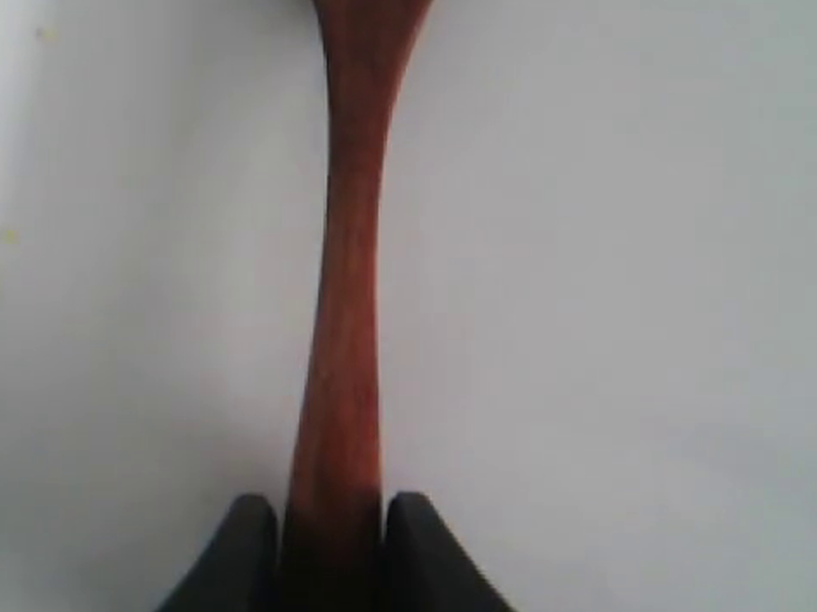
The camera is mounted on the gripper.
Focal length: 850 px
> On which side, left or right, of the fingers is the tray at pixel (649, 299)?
right
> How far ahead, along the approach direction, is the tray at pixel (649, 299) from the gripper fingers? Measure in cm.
2.9
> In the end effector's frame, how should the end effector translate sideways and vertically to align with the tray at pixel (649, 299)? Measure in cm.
right by 5.2 and up by 2.9
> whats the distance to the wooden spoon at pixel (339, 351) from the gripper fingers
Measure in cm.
3.3
